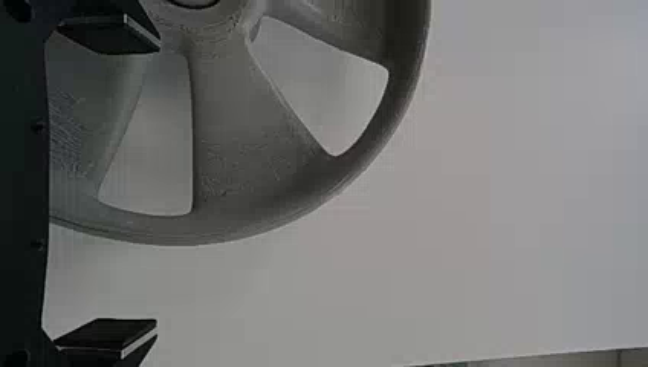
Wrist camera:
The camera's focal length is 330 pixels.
**closer one? the spot at pixel (x=32, y=28) / the spot at pixel (x=431, y=159)**
The spot at pixel (x=32, y=28).

**Please determine how far apart the spot at pixel (x=32, y=28) and the spot at pixel (x=237, y=269) are. [inches]**
9.0 inches.

**Find the depth of the spot at pixel (x=552, y=45). [inches]**
12.3 inches.

**What depth does the camera see the spot at pixel (x=439, y=78) at, in inches?**
11.7 inches.

**So how far away from us is the spot at pixel (x=226, y=150) in this picture, in inches?**
7.4 inches.

**Quick one: depth of the spot at pixel (x=248, y=312), in inches?**
11.1 inches.

